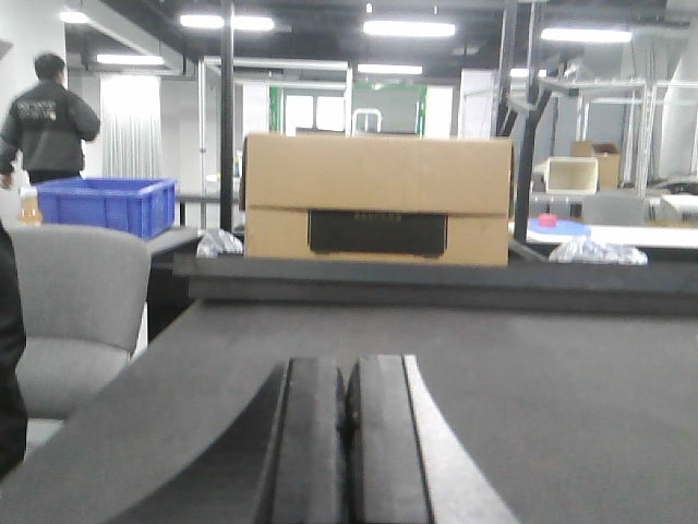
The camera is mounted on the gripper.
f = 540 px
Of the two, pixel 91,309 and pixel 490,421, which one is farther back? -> pixel 91,309
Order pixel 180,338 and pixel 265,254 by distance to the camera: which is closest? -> pixel 180,338
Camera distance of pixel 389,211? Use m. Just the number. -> 0.931
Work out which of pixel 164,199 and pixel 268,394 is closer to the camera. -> pixel 268,394
